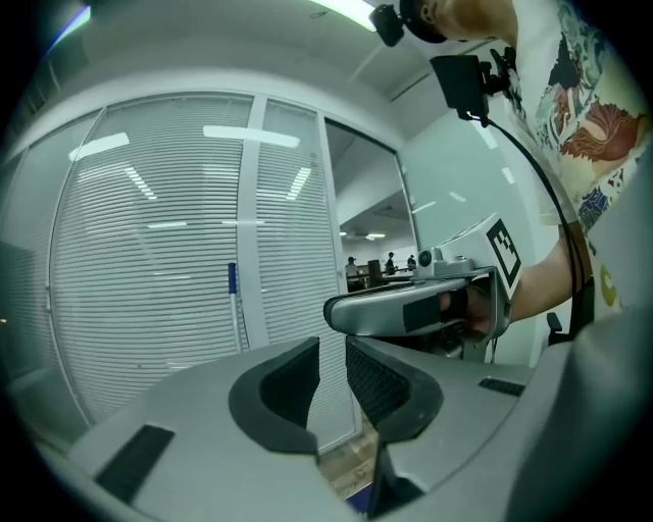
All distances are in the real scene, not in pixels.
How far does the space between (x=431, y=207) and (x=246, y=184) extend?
1.510m

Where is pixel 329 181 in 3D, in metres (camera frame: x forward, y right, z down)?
(0.939, -0.008, -0.521)

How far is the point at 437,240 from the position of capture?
1.262 m

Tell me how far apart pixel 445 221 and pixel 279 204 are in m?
1.366

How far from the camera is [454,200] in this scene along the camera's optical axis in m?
1.075

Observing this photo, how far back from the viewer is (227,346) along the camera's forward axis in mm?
562

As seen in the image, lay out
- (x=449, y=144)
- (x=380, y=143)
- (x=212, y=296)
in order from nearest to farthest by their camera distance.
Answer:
(x=212, y=296), (x=449, y=144), (x=380, y=143)

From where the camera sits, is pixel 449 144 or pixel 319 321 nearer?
pixel 319 321

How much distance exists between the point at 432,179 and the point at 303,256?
1400 millimetres

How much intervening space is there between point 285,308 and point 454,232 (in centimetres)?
144.1

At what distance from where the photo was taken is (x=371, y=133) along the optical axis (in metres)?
1.236

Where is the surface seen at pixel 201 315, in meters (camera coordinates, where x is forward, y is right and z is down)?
(0.533, -0.556, 0.234)

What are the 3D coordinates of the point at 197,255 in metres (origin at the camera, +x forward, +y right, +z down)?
(0.557, -0.586, -0.028)

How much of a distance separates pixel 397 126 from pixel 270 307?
7.952 ft

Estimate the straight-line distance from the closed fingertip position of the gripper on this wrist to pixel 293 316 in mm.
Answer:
690

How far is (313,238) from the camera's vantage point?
0.847 meters

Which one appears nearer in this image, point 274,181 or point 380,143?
point 274,181

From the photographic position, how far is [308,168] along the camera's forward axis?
883mm

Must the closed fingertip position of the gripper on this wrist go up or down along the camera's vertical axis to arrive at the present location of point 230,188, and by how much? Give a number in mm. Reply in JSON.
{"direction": "up", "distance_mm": 424}

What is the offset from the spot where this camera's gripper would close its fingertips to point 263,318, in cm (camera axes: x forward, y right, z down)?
(55.2, -31.8, 21.3)

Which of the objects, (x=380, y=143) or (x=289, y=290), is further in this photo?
(x=380, y=143)

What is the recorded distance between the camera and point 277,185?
2.542 feet

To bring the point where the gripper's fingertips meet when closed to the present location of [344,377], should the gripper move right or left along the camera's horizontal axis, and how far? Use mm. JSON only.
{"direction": "right", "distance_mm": 77}

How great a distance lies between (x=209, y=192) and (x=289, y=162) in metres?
0.482

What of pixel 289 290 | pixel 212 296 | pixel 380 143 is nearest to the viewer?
pixel 212 296

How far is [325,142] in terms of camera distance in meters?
0.968

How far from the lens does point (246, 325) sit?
2.032 feet
